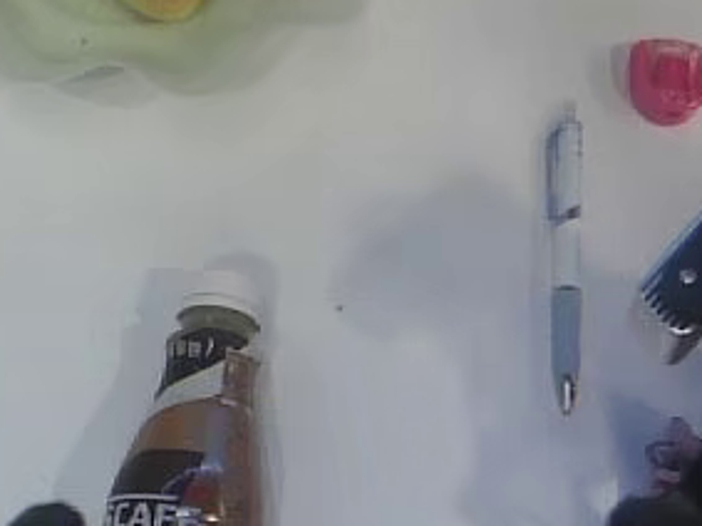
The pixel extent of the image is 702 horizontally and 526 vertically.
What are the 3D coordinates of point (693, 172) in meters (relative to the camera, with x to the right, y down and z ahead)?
(0.161, -0.043, 0.579)

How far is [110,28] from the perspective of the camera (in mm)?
541

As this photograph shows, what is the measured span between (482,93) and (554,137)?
4.0 centimetres

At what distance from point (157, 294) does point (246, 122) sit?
0.090 m

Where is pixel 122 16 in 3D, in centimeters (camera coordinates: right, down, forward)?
(-10.2, -11.0, 54.2)

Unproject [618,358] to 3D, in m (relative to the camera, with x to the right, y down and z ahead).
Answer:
(0.117, 0.042, 0.538)

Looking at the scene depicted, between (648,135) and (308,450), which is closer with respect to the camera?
(308,450)

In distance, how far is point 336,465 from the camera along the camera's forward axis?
496 millimetres

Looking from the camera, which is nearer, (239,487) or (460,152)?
(239,487)

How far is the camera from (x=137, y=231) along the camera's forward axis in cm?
51.2

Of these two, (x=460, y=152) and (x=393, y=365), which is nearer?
(x=393, y=365)

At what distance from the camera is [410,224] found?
0.540 m

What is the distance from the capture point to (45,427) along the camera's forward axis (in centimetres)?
47.6

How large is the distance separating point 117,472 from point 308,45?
0.222 m

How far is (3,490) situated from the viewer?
0.465 m

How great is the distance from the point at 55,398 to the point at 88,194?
3.49 inches

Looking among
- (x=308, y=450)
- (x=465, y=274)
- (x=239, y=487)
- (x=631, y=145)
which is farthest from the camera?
(x=631, y=145)

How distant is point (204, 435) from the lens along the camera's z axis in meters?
0.439

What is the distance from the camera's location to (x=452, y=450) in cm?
50.8

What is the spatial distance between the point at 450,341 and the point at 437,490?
65 mm

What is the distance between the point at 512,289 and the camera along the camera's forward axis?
1.769ft

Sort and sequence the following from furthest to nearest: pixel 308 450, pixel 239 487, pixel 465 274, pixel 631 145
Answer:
pixel 631 145
pixel 465 274
pixel 308 450
pixel 239 487

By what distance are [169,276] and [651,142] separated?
23.7cm
